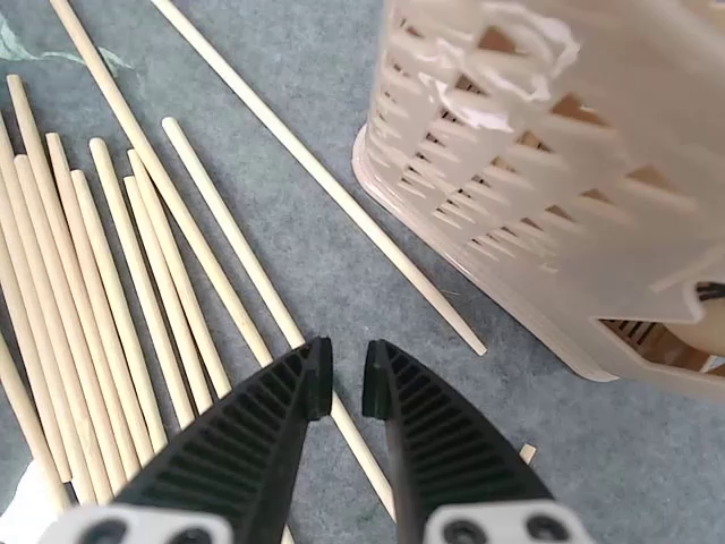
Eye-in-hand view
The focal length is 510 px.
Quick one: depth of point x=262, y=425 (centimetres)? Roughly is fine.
10 centimeters

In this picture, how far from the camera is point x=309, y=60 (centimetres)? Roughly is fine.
21 centimeters

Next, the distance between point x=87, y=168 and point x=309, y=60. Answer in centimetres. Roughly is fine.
10 centimeters

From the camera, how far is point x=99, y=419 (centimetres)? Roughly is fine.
19 centimeters

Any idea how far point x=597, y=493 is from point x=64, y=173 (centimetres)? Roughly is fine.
24 centimeters

